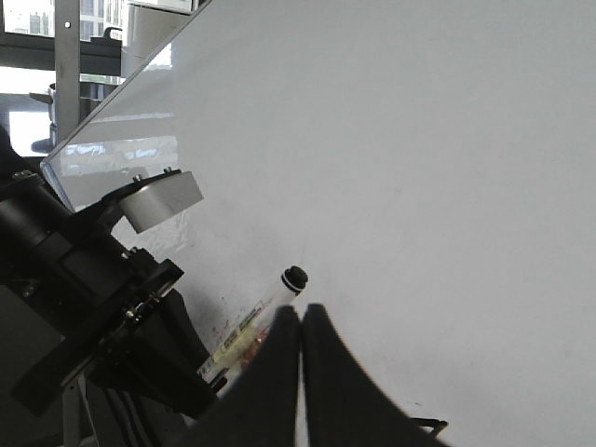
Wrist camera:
(1) Which is at less depth: the spot at column 441, row 192 or the spot at column 308, row 17?
Solution: The spot at column 441, row 192
(2) Looking at this photo, would you say the spot at column 415, row 362 is nearer to the camera than the spot at column 121, row 122?
Solution: Yep
(3) How far into the scene is the spot at column 231, row 296, counting from the camera in centimetres?
Solution: 40.2cm
(4) How far are the spot at column 308, row 17 and the spot at column 192, row 351 from each other in centimetres?
Solution: 42.7cm
(5) How far away from the viewer does the spot at column 192, row 351 sit in centimetres?
Solution: 29.2cm
(6) What's the distance to the spot at column 28, row 267 from the camera position in centimetres?
Solution: 27.0cm
(7) From the spot at column 121, row 122, how far is the spot at column 28, row 267 in centimetres?
Solution: 52.0cm
